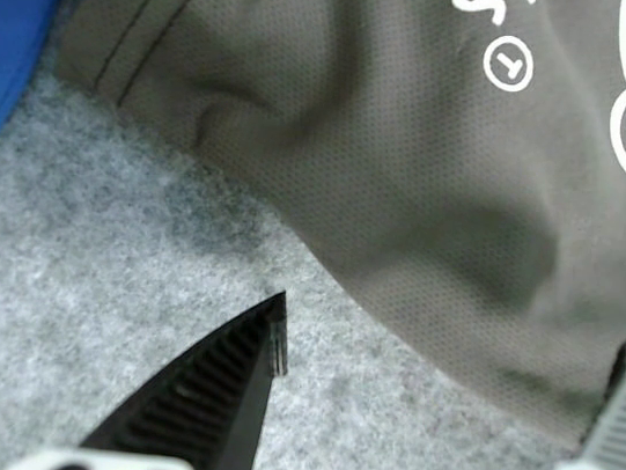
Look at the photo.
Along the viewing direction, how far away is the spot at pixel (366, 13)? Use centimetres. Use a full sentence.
The z-distance from the camera to the spot at pixel (366, 13) is 11.6 centimetres.
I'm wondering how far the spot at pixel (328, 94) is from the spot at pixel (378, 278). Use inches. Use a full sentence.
The Euclidean distance from the spot at pixel (378, 278) to the spot at pixel (328, 94) measures 1.7 inches.
